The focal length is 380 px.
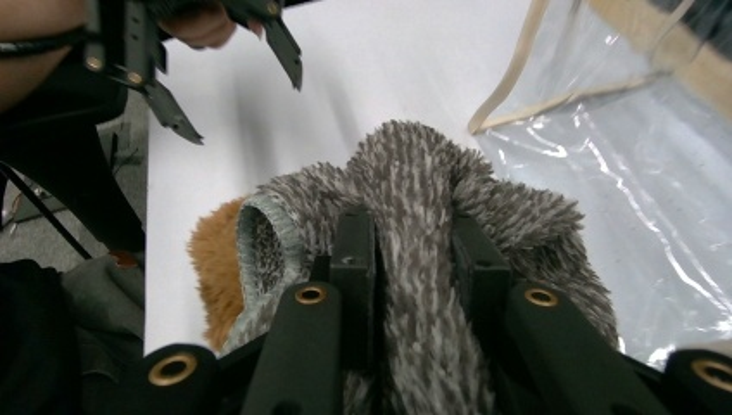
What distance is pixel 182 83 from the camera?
1.392 feet

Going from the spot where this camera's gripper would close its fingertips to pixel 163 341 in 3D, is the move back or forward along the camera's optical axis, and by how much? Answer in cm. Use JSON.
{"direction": "forward", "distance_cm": 15.7}

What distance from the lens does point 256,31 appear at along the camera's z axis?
0.25 m

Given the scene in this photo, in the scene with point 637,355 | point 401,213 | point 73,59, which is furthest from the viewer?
point 73,59

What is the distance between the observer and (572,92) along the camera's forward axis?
35.7cm

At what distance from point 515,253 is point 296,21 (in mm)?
456

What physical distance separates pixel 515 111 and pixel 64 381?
1.439ft

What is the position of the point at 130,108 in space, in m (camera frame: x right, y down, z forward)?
(-0.933, -0.394, 1.477)

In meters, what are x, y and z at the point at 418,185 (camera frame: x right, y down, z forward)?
(0.013, -0.005, 0.095)

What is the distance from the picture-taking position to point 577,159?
1.039 ft

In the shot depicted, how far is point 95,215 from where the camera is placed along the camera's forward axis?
50.5 centimetres

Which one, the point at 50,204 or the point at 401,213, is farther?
the point at 50,204

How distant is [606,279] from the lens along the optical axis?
0.855 feet

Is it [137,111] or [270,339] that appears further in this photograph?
[137,111]

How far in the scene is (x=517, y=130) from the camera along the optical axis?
13.36 inches

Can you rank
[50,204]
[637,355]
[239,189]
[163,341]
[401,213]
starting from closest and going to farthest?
[401,213]
[637,355]
[163,341]
[239,189]
[50,204]

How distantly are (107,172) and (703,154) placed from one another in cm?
63.7

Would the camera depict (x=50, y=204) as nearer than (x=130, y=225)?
No

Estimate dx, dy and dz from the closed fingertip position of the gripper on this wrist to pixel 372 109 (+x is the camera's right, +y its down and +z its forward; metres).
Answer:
(-0.003, -0.103, 0.260)

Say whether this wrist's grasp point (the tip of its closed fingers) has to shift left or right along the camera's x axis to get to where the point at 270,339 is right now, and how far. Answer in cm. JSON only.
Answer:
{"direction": "left", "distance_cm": 2.4}

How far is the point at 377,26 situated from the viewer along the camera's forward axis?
444 mm

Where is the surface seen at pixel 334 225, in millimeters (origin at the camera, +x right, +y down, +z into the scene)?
(-8, 5, 100)

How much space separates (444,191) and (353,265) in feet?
0.12

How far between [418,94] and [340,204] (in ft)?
1.00

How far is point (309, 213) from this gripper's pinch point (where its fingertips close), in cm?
2.8

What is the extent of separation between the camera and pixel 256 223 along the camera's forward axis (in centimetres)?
13.5

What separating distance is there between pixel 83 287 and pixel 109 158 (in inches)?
44.51
